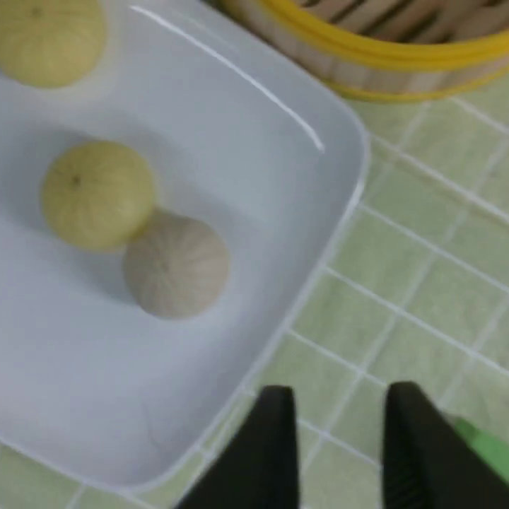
Input: Hey, how wide's the grey-beige bun at (176, 266) (millimetres)? Number only.
Output: 53
